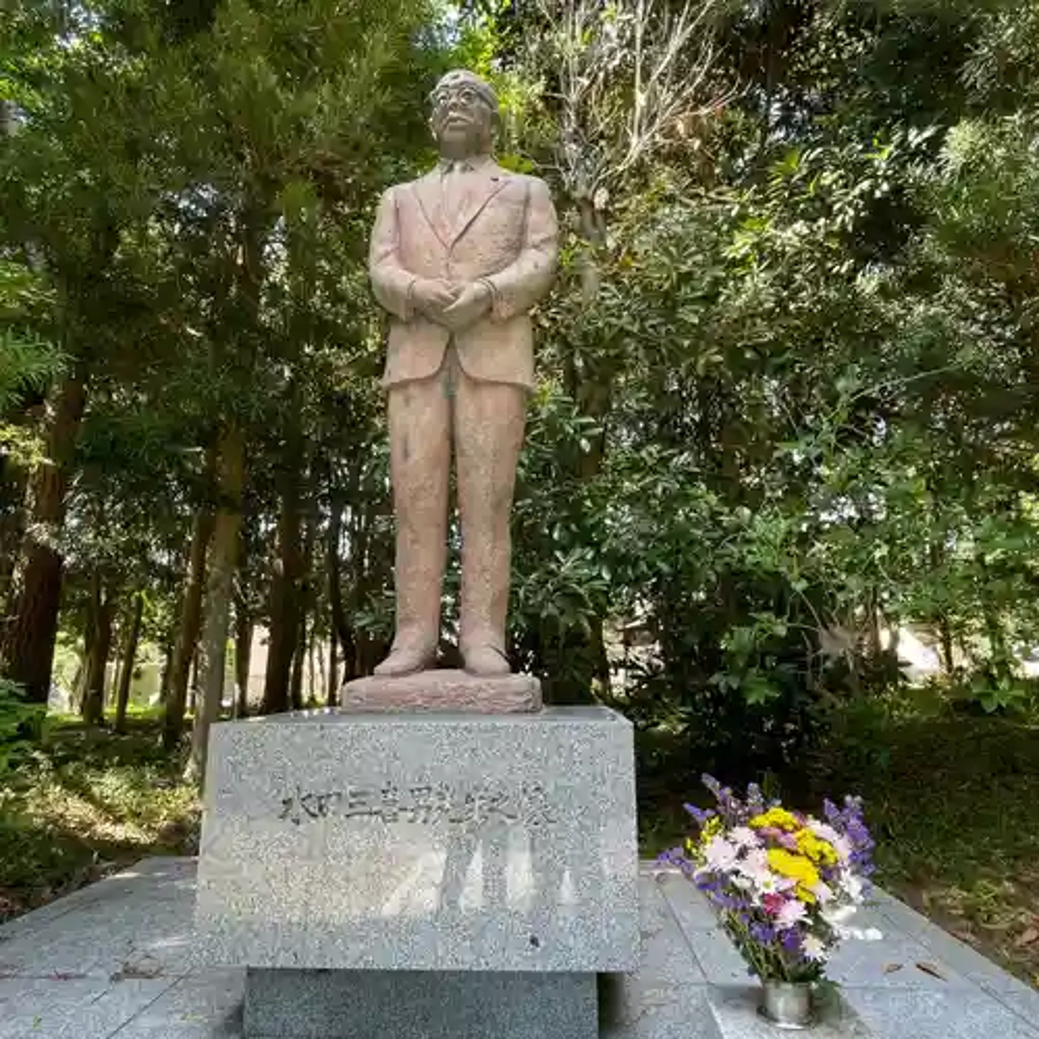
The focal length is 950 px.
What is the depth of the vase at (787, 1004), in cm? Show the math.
Opposite edges: (761, 1004), (812, 1004)
True size ≈ 13.4 cm
Size in pixels = 812 - 761 = 51 px
Distance from the camera = focal length × true size / size in pixels = 950 × 13.4 / 51 = 249.6 cm
